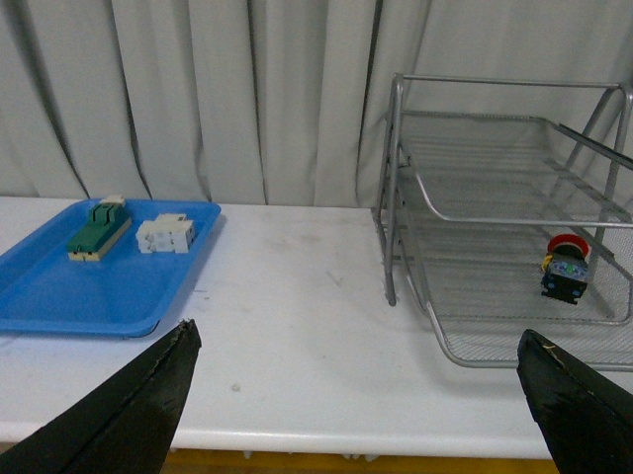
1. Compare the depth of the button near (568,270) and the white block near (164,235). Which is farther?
the white block
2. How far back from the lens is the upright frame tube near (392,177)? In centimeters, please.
roughly 50.8 cm
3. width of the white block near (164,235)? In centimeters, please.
roughly 8.7 cm
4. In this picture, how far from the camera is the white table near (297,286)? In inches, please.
roughly 21.4 in
